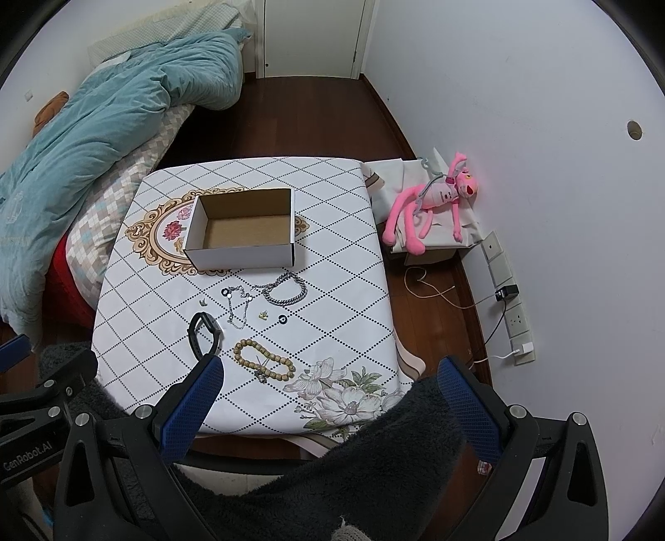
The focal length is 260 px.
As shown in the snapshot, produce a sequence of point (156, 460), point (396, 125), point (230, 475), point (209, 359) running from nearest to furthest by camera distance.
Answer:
point (156, 460), point (209, 359), point (230, 475), point (396, 125)

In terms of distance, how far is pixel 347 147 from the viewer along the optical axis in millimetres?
1294

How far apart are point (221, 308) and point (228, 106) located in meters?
1.341

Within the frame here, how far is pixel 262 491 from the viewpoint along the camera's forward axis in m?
0.267

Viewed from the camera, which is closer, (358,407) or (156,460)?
(156,460)

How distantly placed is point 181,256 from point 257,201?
6.99 inches

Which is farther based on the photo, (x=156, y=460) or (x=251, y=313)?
(x=251, y=313)

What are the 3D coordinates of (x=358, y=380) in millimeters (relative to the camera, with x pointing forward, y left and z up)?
(369, -43, -149)

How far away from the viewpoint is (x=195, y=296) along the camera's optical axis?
1.292ft

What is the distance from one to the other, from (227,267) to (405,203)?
2.188 feet

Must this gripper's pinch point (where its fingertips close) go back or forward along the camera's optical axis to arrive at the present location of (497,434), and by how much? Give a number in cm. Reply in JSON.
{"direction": "back", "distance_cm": 7.3}

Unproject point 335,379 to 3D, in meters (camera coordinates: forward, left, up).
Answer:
(0.366, -0.007, -0.144)

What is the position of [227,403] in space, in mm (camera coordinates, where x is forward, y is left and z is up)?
(330, 154, -179)

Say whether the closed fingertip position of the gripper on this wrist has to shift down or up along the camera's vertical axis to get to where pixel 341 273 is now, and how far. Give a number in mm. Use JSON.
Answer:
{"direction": "up", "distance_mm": 53}

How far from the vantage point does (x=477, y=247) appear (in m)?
0.818

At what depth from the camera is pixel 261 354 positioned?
0.369 metres

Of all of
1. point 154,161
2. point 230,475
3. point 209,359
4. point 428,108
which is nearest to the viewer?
point 209,359

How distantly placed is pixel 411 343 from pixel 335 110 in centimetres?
155.8

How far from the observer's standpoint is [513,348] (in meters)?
0.639

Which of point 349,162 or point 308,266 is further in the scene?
point 349,162

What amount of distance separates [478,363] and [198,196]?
3.257ft

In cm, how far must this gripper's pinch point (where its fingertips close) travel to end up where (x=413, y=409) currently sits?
25.9

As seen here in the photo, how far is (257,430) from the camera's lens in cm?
32.1

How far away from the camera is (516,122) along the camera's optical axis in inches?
19.33

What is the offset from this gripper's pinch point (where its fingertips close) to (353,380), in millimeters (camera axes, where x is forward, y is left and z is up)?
(238, -33, -112)

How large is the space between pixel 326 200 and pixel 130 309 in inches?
17.54

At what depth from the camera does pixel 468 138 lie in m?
0.736
